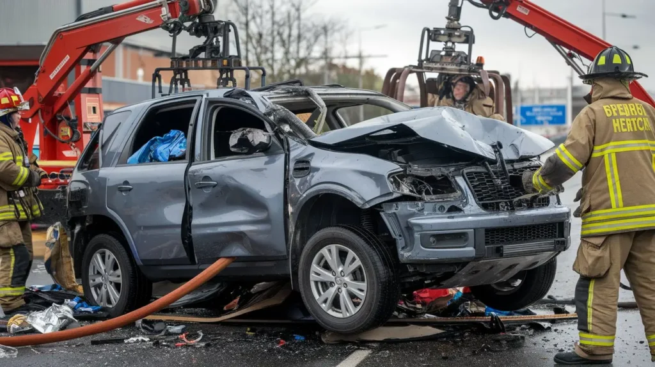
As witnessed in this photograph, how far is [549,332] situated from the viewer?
6.12m

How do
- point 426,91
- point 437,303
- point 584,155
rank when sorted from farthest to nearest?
point 426,91 > point 437,303 > point 584,155

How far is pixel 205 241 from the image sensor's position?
648 cm

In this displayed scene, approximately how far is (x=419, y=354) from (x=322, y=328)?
1.01 m

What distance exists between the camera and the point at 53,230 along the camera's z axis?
318 inches

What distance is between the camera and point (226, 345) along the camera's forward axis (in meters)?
6.02

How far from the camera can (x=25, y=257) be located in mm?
7738

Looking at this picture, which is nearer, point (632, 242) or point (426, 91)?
point (632, 242)

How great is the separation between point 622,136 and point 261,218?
7.94 ft

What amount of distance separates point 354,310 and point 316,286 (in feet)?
1.11

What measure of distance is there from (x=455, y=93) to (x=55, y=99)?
18.2 ft

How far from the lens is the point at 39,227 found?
546 inches

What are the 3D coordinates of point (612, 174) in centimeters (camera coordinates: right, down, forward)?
(167, -5, 519)

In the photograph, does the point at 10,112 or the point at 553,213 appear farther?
the point at 10,112

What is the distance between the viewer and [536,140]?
6.13m

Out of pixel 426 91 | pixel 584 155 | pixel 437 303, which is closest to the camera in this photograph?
pixel 584 155

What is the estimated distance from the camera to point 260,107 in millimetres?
6328

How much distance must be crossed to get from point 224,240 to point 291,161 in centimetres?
81

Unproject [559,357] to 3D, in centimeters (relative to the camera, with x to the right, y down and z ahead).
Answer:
(137, 103, 523)

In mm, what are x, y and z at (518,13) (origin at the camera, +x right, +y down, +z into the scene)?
(2406, -2140, 11180)

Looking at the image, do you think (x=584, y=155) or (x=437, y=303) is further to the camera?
(x=437, y=303)

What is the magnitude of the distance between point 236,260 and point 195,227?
0.44 m

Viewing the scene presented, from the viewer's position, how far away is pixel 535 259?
5742 mm
